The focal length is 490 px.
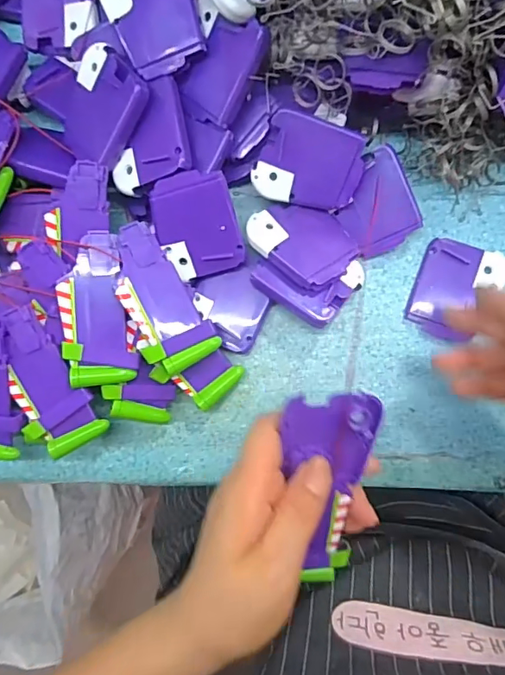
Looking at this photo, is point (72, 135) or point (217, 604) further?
point (72, 135)

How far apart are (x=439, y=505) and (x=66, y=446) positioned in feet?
0.997

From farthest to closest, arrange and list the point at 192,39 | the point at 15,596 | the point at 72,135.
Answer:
the point at 15,596
the point at 72,135
the point at 192,39

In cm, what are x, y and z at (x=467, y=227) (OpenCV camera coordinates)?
(14.0, -7.2, 32.1)

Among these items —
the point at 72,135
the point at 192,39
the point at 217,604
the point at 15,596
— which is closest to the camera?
the point at 217,604

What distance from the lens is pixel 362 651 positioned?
10.78 inches

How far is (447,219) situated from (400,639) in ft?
0.844

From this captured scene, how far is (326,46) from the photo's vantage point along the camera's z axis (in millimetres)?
267

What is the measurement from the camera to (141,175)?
0.974ft

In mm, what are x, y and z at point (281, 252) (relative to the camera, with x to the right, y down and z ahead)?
(18, -52, 303)

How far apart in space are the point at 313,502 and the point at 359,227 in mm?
171

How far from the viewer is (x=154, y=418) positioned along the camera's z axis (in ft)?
1.042

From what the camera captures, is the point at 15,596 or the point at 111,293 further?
the point at 15,596

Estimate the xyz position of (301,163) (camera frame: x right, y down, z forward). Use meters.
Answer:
(0.030, -0.105, 0.299)

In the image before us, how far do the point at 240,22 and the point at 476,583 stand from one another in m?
0.359

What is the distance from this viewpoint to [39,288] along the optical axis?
0.294 metres

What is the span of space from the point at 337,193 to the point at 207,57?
0.108 meters

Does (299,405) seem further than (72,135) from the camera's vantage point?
No

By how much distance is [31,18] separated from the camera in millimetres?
321

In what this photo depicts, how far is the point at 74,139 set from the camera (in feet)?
1.016

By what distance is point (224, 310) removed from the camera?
0.323 meters

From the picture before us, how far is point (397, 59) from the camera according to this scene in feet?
0.853

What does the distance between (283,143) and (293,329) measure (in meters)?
0.116
